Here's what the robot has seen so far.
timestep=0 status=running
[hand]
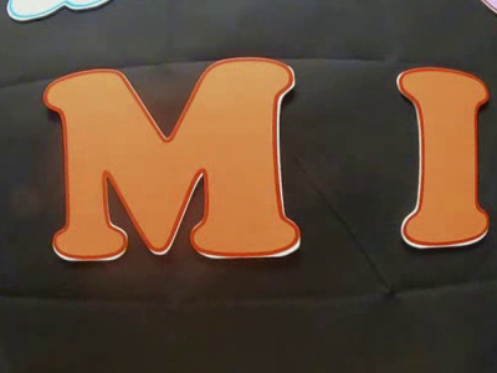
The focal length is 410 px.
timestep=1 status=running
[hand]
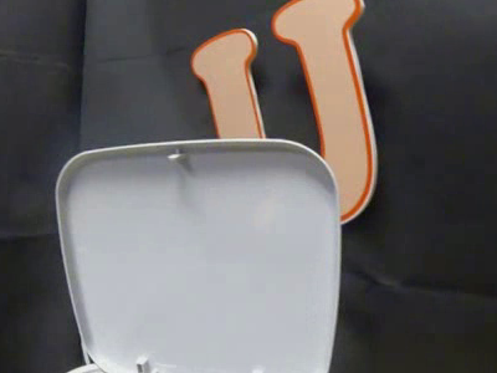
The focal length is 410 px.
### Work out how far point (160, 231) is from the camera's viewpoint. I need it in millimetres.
255 mm

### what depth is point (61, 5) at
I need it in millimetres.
756 mm

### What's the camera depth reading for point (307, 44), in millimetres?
445 mm

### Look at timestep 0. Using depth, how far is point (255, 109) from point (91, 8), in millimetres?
350 mm

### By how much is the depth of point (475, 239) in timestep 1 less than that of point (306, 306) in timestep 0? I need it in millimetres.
181 mm

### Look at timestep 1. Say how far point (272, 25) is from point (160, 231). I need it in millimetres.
365 mm

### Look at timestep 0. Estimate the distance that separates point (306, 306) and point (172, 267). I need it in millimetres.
207 mm

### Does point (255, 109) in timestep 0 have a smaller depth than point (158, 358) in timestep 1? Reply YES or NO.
NO

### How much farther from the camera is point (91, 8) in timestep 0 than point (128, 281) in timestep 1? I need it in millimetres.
305 mm

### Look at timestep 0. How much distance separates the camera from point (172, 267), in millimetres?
547 mm

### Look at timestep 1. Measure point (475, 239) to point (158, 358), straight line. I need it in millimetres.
336 mm

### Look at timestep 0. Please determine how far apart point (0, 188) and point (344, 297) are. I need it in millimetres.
578 mm

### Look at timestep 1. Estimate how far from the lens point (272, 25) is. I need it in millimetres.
478 mm

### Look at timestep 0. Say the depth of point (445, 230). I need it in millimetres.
538 mm

